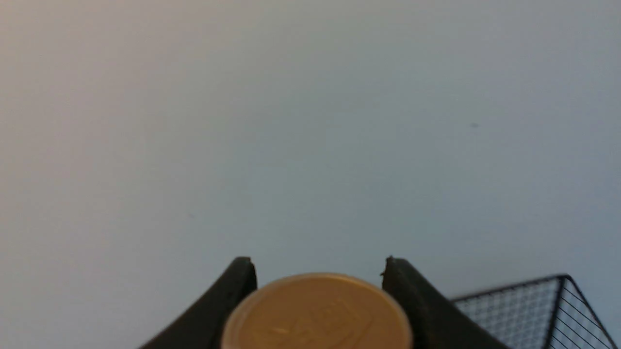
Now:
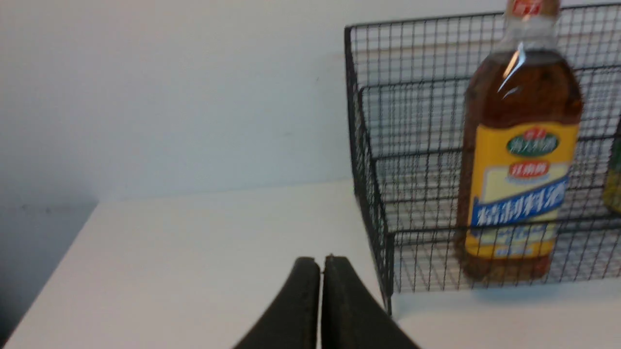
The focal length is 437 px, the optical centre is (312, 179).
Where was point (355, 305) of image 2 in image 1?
on the gripper
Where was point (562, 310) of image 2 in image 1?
out of view
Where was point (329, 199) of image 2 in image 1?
out of view
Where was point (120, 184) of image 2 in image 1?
out of view
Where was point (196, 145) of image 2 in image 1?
out of view
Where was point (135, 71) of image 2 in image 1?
out of view
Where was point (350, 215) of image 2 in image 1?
out of view
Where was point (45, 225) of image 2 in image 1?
out of view
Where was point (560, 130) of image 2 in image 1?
out of view
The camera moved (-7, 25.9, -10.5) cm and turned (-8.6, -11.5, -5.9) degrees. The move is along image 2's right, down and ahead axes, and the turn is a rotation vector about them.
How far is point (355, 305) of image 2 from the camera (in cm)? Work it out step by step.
Match in image 1: it moves with the camera, so can't triangulate
Depth: about 8.8 cm
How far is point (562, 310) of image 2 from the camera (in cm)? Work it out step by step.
Match in image 1: out of view, so can't triangulate
Depth: about 43.8 cm
